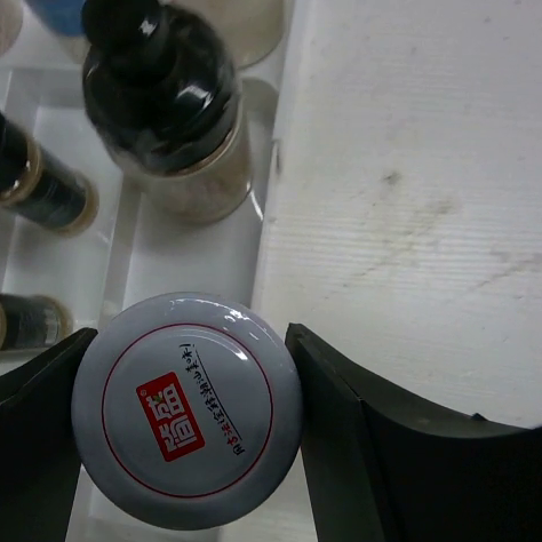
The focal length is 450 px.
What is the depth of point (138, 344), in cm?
11.2
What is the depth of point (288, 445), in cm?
11.1
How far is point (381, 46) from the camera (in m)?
0.265
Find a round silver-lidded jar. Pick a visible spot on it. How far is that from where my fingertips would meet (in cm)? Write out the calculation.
Where the fingertips would meet: pixel (192, 336), depth ≈ 14.9 cm
Round silver-lidded jar: pixel (186, 400), depth ≈ 11.1 cm
Ahead = object depth − fingertip depth = 11.1 − 14.9 = -3.8 cm
Right of the fingertips ≈ 0.0 cm
Down from the fingertips ≈ 1.1 cm
Straight-line distance = √(ahead² + right² + down²) = √((-3.8)² + 0.0² + 1.1²) = 4.0 cm
